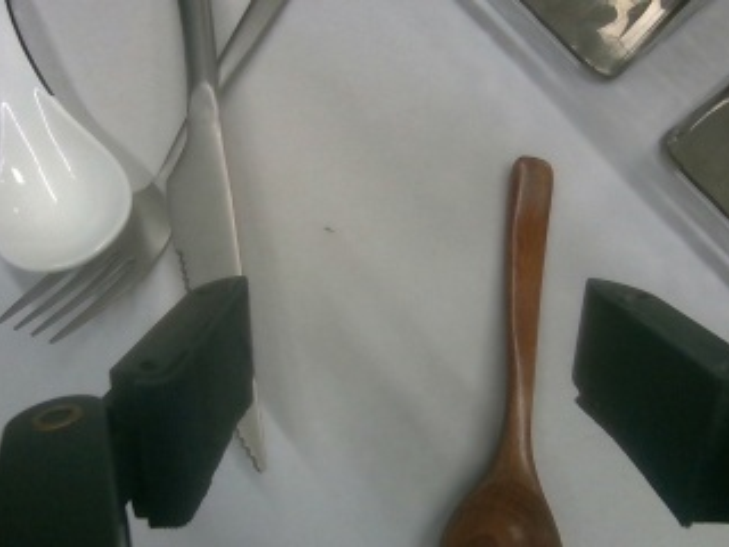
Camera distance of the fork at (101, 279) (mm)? 158 millimeters
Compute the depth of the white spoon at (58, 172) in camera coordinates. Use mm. 160 millimeters
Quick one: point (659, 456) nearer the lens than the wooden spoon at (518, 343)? Yes
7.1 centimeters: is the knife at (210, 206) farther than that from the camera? Yes
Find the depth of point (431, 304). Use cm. 17.8 centimeters
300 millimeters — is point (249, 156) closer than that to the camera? Yes
